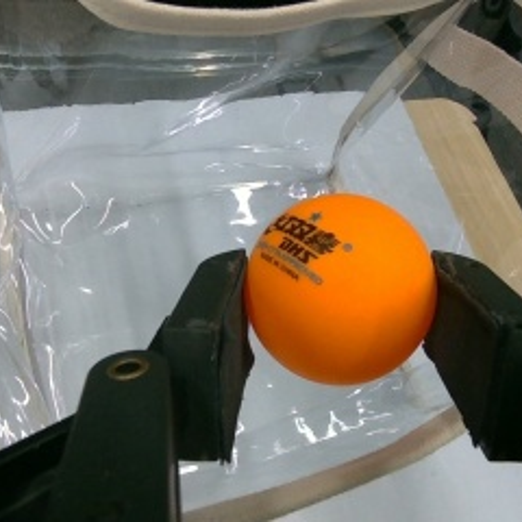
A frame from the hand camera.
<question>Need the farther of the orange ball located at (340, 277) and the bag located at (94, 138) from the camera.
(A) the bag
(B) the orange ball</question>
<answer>A</answer>
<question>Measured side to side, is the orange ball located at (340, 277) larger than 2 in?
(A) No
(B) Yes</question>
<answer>A</answer>
